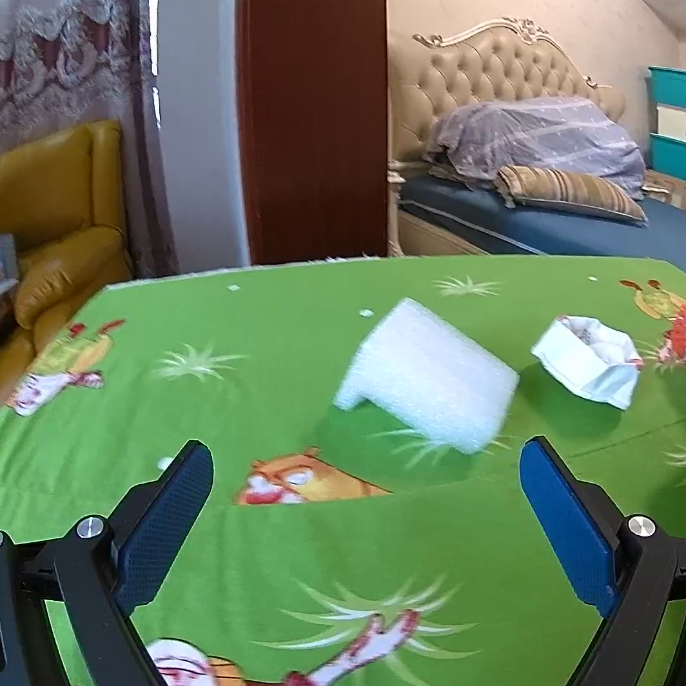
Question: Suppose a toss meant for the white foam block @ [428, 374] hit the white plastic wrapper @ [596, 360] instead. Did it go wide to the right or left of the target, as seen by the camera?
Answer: Right

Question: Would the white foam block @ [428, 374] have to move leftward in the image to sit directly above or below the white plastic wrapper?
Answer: No

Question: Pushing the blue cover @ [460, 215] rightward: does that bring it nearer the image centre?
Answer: No

